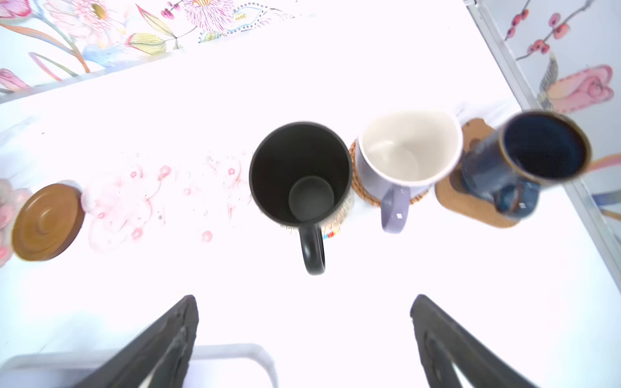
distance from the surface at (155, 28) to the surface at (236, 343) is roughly 0.508m
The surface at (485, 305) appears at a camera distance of 0.224m.
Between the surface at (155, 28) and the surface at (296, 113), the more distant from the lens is the surface at (155, 28).
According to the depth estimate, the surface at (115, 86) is 0.405m from the camera.
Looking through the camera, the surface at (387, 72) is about 0.324m away.
